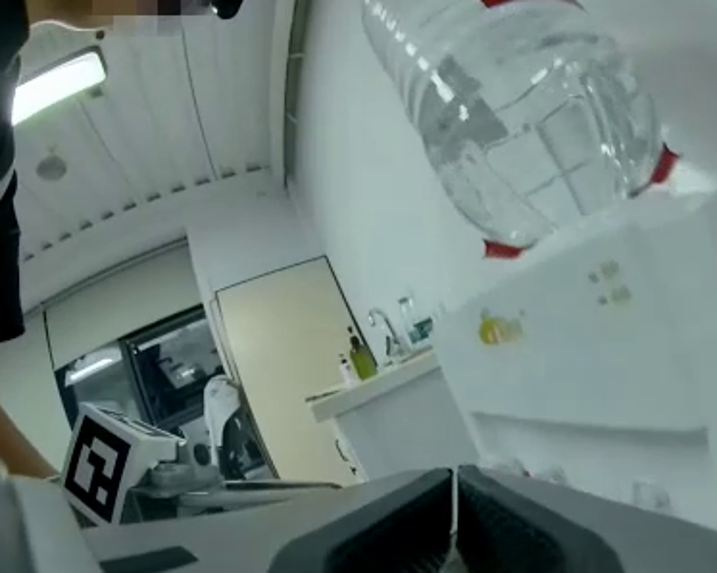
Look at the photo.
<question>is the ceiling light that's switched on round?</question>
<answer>no, the ceiling light is a long rectangular one.</answer>
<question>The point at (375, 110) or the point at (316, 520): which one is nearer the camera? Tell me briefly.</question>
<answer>the point at (316, 520)</answer>
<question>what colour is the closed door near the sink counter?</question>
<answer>cream or pale beige</answer>
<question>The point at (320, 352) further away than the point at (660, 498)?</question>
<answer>yes</answer>
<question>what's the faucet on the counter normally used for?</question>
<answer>it's used for running water, like for washing hands or rinsing things.</answer>
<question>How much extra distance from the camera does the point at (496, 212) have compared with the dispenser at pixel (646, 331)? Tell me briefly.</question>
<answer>Estimated 17 centimetres.</answer>
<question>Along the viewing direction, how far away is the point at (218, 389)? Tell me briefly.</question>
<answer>It's 197 centimetres away.</answer>
